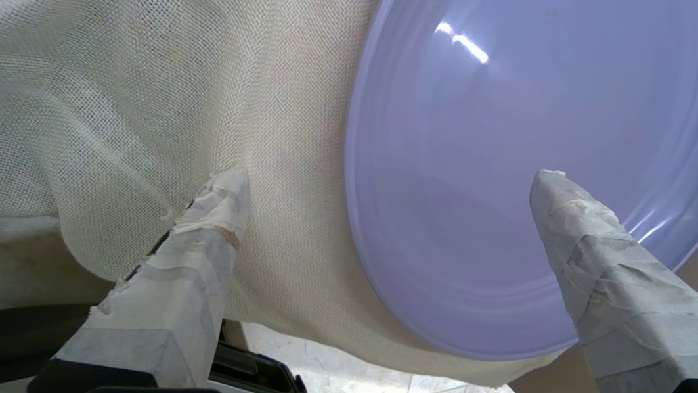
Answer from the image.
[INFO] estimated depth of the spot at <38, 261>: 0.56 m
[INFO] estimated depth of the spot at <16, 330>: 0.45 m
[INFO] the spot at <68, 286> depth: 0.59 m
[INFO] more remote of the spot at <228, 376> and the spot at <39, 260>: the spot at <39, 260>
